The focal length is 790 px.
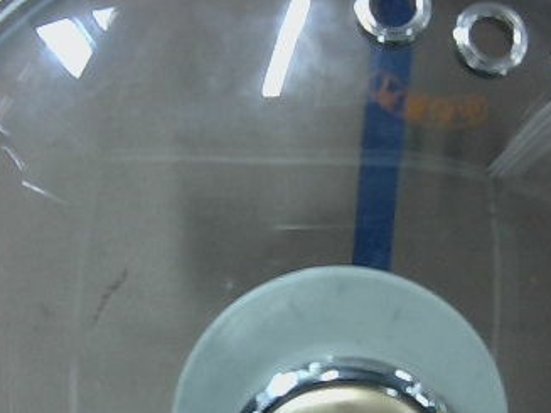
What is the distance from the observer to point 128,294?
0.207 meters

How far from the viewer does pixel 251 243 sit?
203 millimetres

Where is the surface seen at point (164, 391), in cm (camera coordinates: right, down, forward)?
(-3.0, 5.0, 21.1)

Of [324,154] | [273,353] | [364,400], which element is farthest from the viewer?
[324,154]

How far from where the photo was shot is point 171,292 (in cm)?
20.6

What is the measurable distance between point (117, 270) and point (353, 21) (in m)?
0.086

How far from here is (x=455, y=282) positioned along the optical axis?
204 mm

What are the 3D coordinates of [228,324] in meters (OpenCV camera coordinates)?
(-0.009, 0.024, 0.157)

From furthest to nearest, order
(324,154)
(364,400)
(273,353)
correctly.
(324,154) → (273,353) → (364,400)

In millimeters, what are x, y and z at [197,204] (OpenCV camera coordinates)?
(-20, 0, 203)

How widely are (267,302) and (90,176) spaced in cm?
7.1

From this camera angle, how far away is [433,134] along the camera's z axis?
0.198 m

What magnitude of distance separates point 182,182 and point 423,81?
0.065 m

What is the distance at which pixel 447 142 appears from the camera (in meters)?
0.198

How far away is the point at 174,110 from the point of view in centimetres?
20.0

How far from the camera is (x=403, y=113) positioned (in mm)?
197

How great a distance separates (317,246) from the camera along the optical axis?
0.665ft

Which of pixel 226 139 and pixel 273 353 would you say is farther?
pixel 226 139

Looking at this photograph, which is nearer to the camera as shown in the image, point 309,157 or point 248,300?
point 248,300

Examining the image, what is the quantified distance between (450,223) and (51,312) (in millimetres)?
107

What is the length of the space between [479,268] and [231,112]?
0.075 metres

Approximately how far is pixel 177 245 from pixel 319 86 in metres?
0.054
